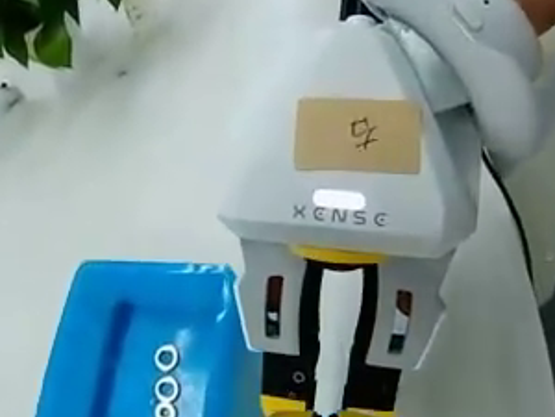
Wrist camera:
**What's the physical length of the tan label? Give it in inches. Just the number.**
1.0

